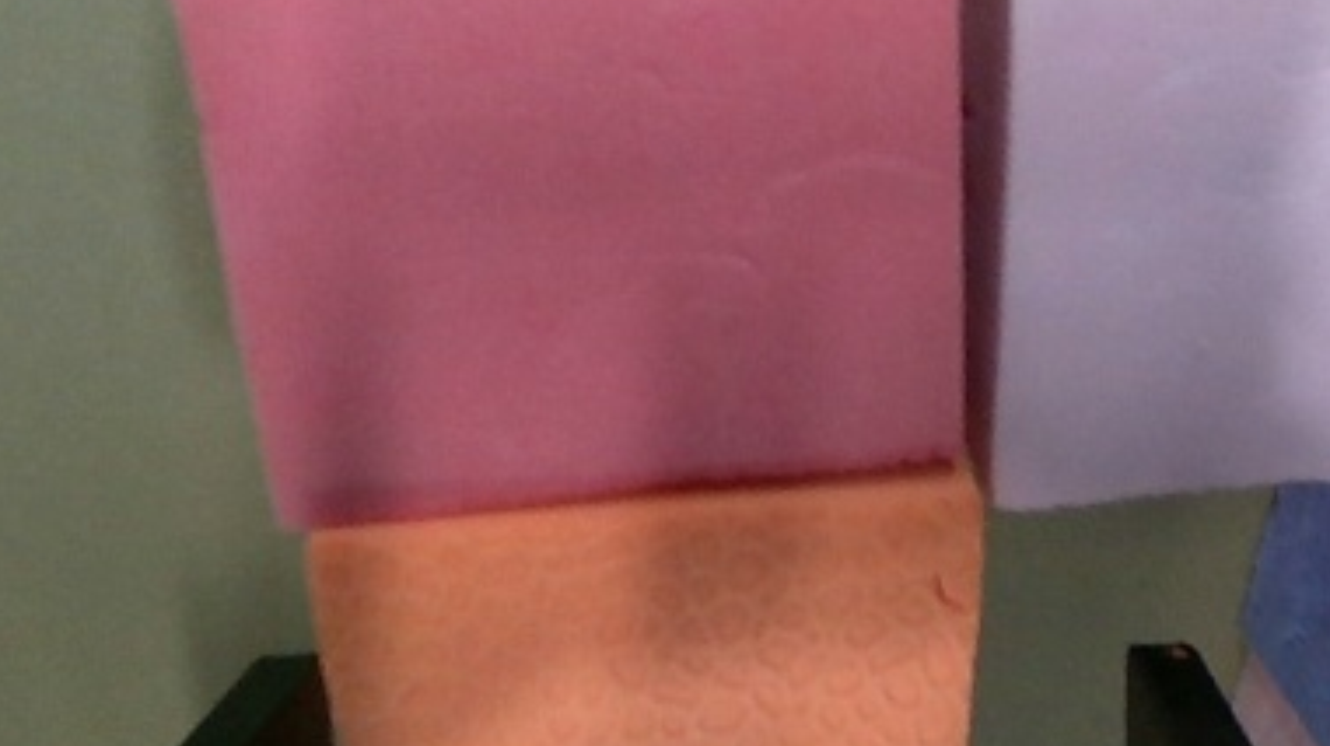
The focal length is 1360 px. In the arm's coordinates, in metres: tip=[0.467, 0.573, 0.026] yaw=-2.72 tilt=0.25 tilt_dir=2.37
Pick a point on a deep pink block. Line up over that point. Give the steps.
Deep pink block: at (572, 54)
Spot straight below the gripper: (734, 666)
Gap right in the picture ≈ -0.010 m
Gap up in the picture ≈ 0.085 m
Picture right, in the arm's axes = (cos(yaw), sin(yaw)) = (cos(-2.72), sin(-2.72)) = (-0.912, -0.409)
Picture up, in the arm's axes = (-sin(yaw), cos(yaw)) = (0.409, -0.912)
Move = gap right · picture right + gap up · picture up = -0.010 · (-0.912, -0.409) + 0.085 · (0.409, -0.912) = (0.044, -0.073) m
Target = tip + move = (0.467, 0.573) + (0.044, -0.073) = (0.511, 0.500) m
Distance to move = √(0.044² + (-0.073)²) = 0.085 m
Lined up before moving (within 0.02 m)? 0.085 ≥ 0.02, so no
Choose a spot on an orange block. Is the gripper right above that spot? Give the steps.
Orange block: at (656, 730)
Spot straight below the gripper: (734, 666)
Gap right in the picture ≈ -0.007 m
Gap up in the picture ≈ 0.023 m (as if seen from straight overhead; perspective puts the point's pixel below the landing spot)
Picture right, in the arm's axes = (cos(yaw), sin(yaw)) = (cos(-2.72), sin(-2.72)) = (-0.912, -0.409)
Picture up, in the arm's axes = (-sin(yaw), cos(yaw)) = (0.409, -0.912)
Move = gap right · picture right + gap up · picture up = -0.007 · (-0.912, -0.409) + 0.023 · (0.409, -0.912) = (0.016, -0.018) m
Target = tip + move = (0.467, 0.573) + (0.016, -0.018) = (0.483, 0.555) m
Distance to move = √(0.016² + (-0.018)²) = 0.024 m
Lined up (within 0.02 m)? 0.024 ≥ 0.02, so no
